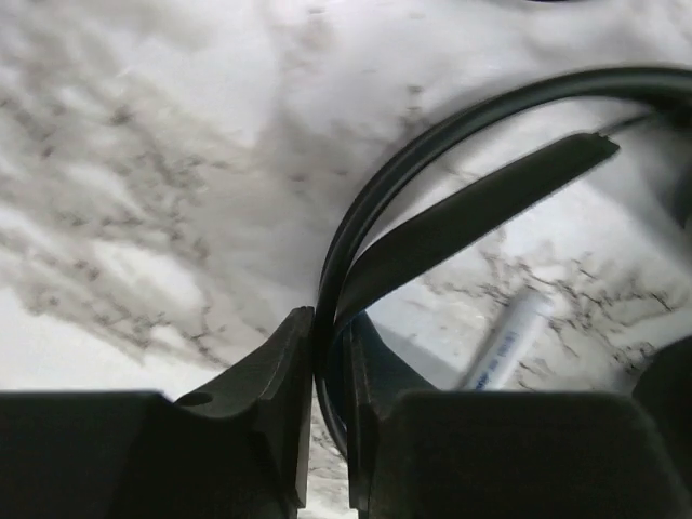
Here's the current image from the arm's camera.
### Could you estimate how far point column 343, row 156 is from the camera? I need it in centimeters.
about 14.2 cm

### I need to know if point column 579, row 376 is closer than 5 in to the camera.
no

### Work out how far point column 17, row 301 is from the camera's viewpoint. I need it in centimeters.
about 16.0 cm

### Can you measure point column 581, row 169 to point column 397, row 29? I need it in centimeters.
about 7.5 cm

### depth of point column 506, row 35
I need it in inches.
about 5.0 in

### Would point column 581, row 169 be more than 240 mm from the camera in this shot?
no

